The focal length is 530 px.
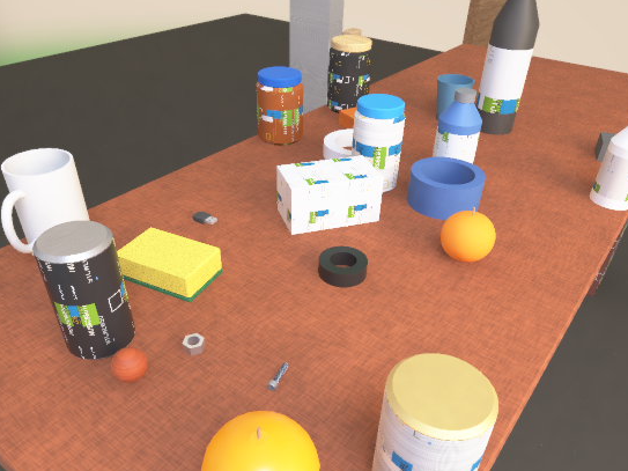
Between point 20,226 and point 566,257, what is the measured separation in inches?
96.82

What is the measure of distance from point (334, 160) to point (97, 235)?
36.5 centimetres

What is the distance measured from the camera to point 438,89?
1031 mm

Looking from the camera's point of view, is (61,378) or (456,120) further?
(456,120)

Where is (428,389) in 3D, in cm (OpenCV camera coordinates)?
(7.6, 10.1, 34.2)

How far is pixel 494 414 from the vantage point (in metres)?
0.328

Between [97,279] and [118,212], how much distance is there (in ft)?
0.989

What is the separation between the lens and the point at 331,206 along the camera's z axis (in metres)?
0.697

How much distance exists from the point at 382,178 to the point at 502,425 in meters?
0.354

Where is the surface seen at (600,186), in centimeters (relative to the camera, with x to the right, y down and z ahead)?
(42.0, -7.0, 78.4)

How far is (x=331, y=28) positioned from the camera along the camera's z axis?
2785mm

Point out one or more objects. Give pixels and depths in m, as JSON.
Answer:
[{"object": "jar", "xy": [379, 134], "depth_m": 0.746}, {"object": "box", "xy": [329, 193], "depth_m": 0.686}]

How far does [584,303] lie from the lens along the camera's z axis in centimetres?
208.9

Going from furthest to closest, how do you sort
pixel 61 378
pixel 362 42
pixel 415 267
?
pixel 362 42
pixel 415 267
pixel 61 378

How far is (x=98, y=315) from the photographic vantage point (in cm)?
47.3

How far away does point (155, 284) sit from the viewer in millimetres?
587

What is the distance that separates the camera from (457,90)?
78.8 centimetres
